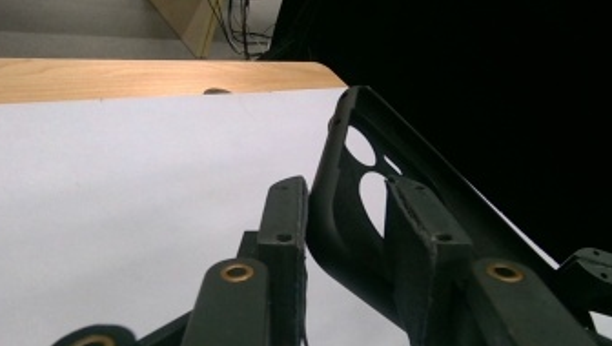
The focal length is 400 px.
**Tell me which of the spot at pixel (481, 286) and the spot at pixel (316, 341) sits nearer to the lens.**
spot at pixel (481, 286)

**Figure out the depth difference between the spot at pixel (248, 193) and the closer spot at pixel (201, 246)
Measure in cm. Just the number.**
6.1

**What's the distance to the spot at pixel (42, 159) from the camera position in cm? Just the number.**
29.3

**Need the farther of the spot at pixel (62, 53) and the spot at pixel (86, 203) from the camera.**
spot at pixel (62, 53)

